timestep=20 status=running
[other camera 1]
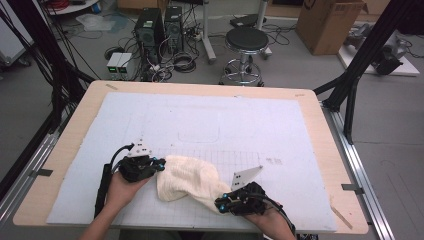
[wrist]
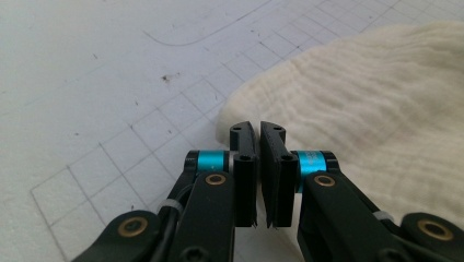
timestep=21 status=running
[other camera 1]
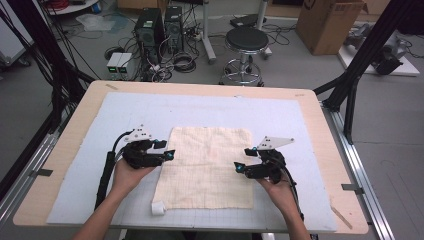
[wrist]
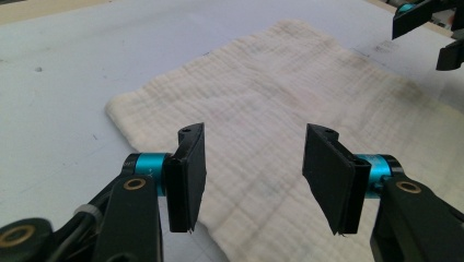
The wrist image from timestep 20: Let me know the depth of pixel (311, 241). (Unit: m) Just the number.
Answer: 0.071
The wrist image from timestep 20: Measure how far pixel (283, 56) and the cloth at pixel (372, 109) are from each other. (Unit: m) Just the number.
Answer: 0.074
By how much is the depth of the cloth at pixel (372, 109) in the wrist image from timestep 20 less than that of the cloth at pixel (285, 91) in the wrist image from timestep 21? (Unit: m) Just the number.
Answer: 0.092
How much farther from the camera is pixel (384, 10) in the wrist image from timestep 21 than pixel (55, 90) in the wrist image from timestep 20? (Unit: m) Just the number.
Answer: 0.277
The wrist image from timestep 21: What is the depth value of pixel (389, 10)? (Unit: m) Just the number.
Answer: 0.437
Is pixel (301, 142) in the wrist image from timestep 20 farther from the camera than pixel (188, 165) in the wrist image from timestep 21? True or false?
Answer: True.
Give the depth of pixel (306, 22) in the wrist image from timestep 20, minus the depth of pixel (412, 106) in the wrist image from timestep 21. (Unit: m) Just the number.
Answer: -0.053
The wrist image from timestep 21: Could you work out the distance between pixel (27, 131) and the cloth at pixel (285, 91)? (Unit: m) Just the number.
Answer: 0.221
